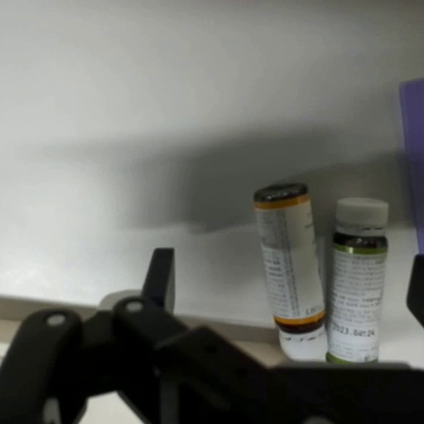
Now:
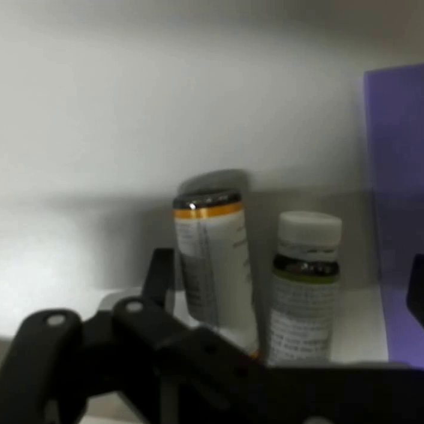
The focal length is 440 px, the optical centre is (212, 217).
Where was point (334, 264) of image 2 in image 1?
[383, 238]
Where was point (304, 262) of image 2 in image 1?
[359, 238]
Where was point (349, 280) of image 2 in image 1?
[395, 247]
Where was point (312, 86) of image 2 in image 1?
[358, 96]
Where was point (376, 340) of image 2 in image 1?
hidden
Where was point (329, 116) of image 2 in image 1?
[373, 120]
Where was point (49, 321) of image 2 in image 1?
on the gripper
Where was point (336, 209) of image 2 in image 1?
[381, 194]
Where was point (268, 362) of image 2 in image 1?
[333, 318]
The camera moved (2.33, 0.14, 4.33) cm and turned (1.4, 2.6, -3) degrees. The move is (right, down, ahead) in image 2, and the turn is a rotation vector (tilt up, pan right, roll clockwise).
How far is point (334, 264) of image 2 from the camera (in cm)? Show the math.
Same point in image 1: (383, 238)
Lens distortion: small
Corrected for the turn = (383, 238) rotated by (-1.4, -2.6, 3) degrees = (359, 257)
Parallax in x = 359 - 334 = 25 px
Pixels from centre = 359 - 212 = 147 px
Depth = (focal length · move right - pixels from centre · move ahead) / parallax = (440 · 2.33 - 147 · 4.33) / 25 = (1025.2 - 636.51) / 25 = 388.69 / 25 = 15.5 cm
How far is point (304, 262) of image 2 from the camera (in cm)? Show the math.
Same point in image 1: (359, 238)
Lens distortion: small
Corrected for the turn = (359, 238) rotated by (-1.4, -2.6, 3) degrees = (336, 255)
Parallax in x = 336 - 304 = 32 px
Pixels from centre = 336 - 212 = 124 px
Depth = (focal length · move right - pixels from centre · move ahead) / parallax = (440 · 2.33 - 124 · 4.33) / 32 = (1025.2 - 536.92) / 32 = 488.28 / 32 = 15.3 cm
